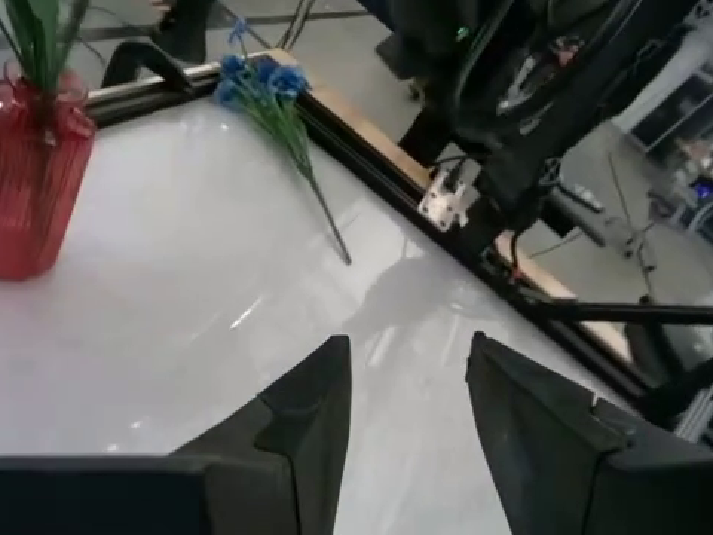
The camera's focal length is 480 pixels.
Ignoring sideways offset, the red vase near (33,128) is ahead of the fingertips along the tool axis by 151 mm.
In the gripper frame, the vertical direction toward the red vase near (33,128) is up.
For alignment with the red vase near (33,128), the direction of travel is left.
